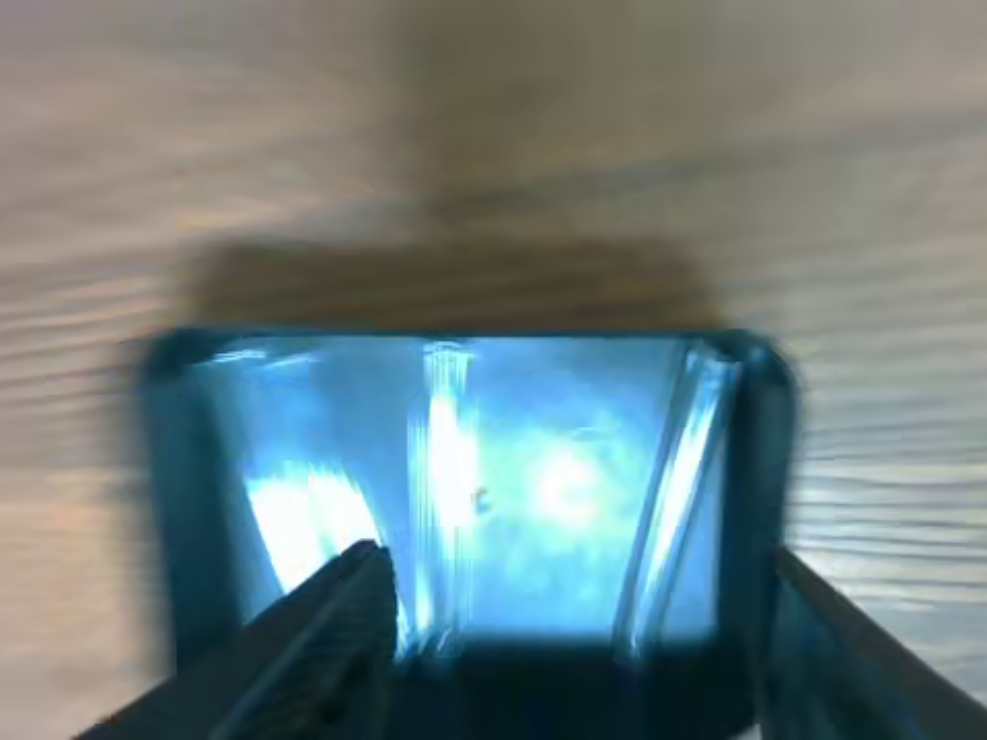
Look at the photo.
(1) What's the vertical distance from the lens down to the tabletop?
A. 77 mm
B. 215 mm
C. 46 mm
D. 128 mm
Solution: B
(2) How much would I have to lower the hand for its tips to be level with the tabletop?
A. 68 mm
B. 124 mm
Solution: B
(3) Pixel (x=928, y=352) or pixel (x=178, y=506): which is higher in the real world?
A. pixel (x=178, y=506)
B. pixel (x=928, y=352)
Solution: A
